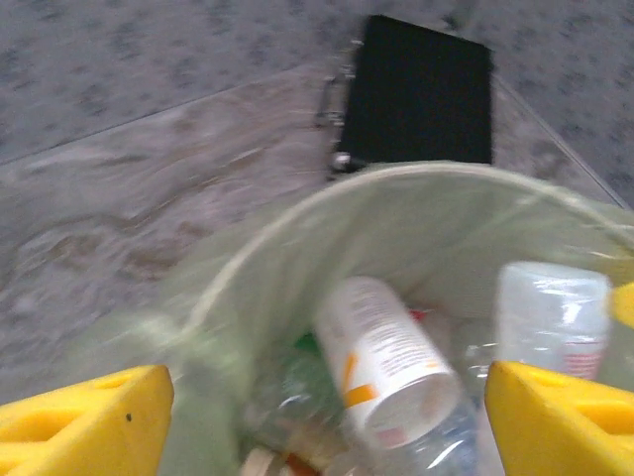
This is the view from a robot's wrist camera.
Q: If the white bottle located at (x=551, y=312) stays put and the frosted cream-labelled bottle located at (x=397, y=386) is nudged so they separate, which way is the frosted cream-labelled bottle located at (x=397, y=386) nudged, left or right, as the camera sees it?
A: left
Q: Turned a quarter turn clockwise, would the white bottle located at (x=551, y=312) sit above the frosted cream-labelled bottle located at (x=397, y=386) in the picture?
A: no
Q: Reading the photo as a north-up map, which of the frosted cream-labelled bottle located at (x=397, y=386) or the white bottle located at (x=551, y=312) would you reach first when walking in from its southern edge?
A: the frosted cream-labelled bottle
